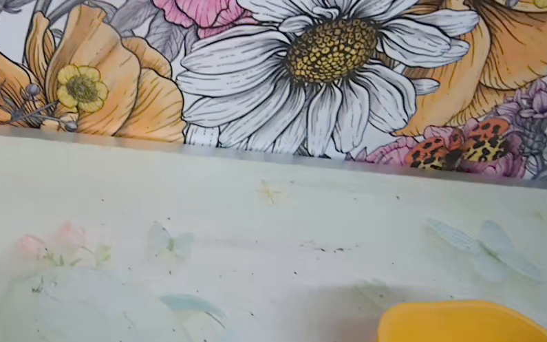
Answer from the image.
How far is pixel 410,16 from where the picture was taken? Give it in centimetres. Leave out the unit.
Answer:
57.6
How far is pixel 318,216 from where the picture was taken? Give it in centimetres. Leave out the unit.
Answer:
54.4
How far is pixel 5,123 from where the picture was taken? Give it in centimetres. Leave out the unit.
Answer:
47.4
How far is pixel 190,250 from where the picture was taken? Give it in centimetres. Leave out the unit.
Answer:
43.1
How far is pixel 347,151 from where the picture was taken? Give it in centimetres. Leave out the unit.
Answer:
67.9
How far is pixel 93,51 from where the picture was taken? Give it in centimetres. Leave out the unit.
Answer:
46.2
